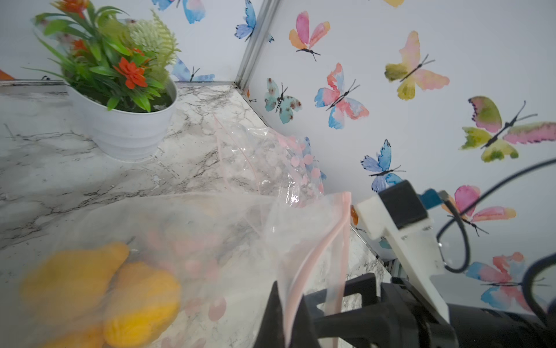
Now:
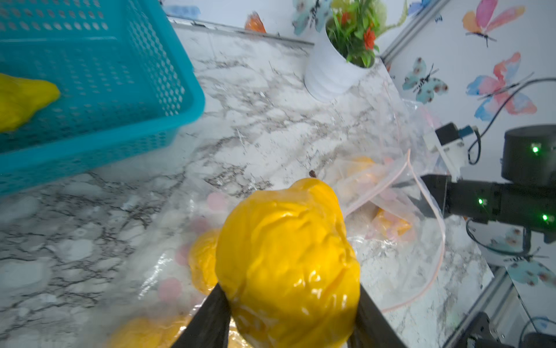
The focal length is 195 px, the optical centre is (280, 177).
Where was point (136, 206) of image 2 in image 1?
out of view
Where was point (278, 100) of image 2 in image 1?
[23, 186]
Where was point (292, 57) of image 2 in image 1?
[67, 108]
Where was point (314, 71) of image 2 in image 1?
[80, 128]
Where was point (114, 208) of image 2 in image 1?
out of view
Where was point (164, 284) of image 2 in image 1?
out of view
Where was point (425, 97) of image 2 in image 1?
[287, 116]
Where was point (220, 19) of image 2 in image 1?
out of view
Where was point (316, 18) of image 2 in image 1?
hidden
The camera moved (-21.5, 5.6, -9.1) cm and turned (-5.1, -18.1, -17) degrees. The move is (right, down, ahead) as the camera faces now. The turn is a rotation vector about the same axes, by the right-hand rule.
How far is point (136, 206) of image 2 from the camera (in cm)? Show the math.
Same point in image 1: out of view, so can't triangulate
Depth by eye ≈ 25.5 cm
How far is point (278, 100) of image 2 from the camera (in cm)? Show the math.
Same point in image 1: (23, 186)
Lens distortion: small
With the camera's turn undone = (23, 186) rotated by (5.1, 18.1, 17) degrees = (150, 120)
Shift in x = 150 - 278 = -128 px
Pixels from centre = 150 - 280 = -130 px
Depth = (focal length · move right - pixels from centre · move ahead) / shift = (195 · (-21.5) - (-130) · (-9.1)) / (-128) = (-4192.5 - 1183) / (-128) = -5375.5 / (-128) = 42.0 cm
